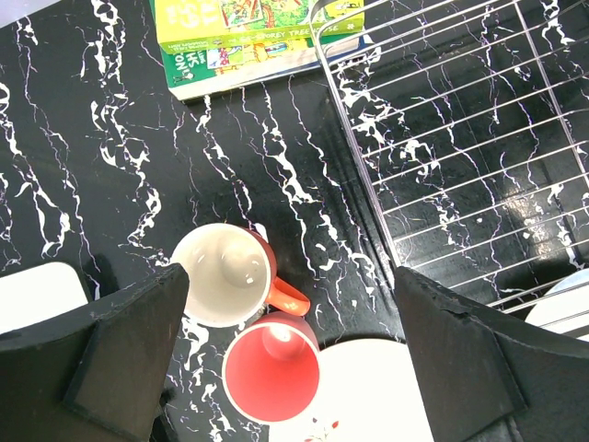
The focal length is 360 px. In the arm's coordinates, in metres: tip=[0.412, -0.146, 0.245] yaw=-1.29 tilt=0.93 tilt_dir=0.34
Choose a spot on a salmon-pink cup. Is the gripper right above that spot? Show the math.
Salmon-pink cup: pixel (271, 363)
Spot straight below the gripper: (308, 256)
Gap right in the picture ≈ -0.035 m
Gap up in the picture ≈ -0.108 m
Picture right, in the arm's axes = (cos(yaw), sin(yaw)) = (cos(-1.29), sin(-1.29)) = (0.277, -0.961)
Picture up, in the arm's axes = (-sin(yaw), cos(yaw)) = (0.961, 0.277)
Move = gap right · picture right + gap up · picture up = -0.035 · (0.277, -0.961) + (-0.108) · (0.961, 0.277) = (-0.113, 0.004) m
New position = tip + move = (0.412, -0.146) + (-0.113, 0.004) = (0.299, -0.142) m
Distance to move = √((-0.113)² + 0.004²) = 0.113 m
Lined up (within 0.02 m)? 0.113 ≥ 0.02, so no
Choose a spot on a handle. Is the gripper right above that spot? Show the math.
Handle: pixel (285, 296)
Spot straight below the gripper: (308, 256)
Gap right in the picture ≈ -0.015 m
Gap up in the picture ≈ -0.032 m
Picture right, in the arm's axes = (cos(yaw), sin(yaw)) = (cos(-1.29), sin(-1.29)) = (0.277, -0.961)
Picture up, in the arm's axes = (-sin(yaw), cos(yaw)) = (0.961, 0.277)
Move = gap right · picture right + gap up · picture up = -0.015 · (0.277, -0.961) + (-0.032) · (0.961, 0.277) = (-0.035, 0.006) m
New position = tip + move = (0.412, -0.146) + (-0.035, 0.006) = (0.377, -0.140) m
Distance to move = √((-0.035)² + 0.006²) = 0.036 m
Lined up (within 0.02 m)? 0.036 ≥ 0.02, so no
